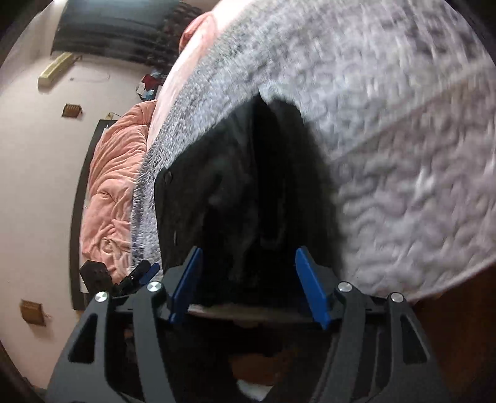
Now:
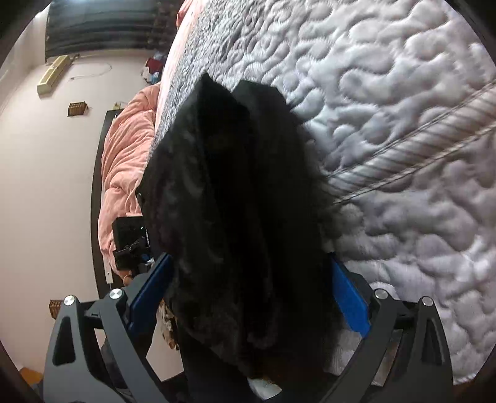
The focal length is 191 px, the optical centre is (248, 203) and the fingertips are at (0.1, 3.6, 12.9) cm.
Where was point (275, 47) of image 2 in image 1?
[295, 79]
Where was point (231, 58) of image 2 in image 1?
[256, 82]
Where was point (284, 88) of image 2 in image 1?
[302, 108]
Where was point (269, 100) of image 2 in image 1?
[291, 115]
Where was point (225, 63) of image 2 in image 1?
[250, 84]
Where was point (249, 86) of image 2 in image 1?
[279, 104]
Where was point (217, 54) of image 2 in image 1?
[241, 76]
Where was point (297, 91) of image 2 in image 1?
[312, 111]
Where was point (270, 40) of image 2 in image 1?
[292, 74]
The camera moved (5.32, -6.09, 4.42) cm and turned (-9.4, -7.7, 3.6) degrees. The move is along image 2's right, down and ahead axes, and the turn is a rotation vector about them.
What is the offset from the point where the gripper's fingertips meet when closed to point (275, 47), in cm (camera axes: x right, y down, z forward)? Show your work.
In image 1: (295, 79)
Lens distortion: too large to triangulate
Estimated depth: about 12.3 cm
Right of the camera: about 2.3 cm
Down from the camera: about -13.5 cm
From the fingertips = (right, down, depth) - fingertips = (2.3, -13.5, 12.3) - (0.1, 3.6, 12.9) = (2.2, -17.1, -0.6) cm
Between the fingers? no
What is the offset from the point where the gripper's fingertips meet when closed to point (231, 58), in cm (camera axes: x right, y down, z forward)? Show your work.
In image 1: (256, 82)
Lens distortion: too large to triangulate
Estimated depth: about 18.1 cm
Right of the camera: about -2.2 cm
Down from the camera: about -17.5 cm
From the fingertips = (right, down, depth) - fingertips = (-2.2, -17.5, 18.1) - (0.1, 3.6, 12.9) = (-2.3, -21.1, 5.2) cm
Between the fingers? no
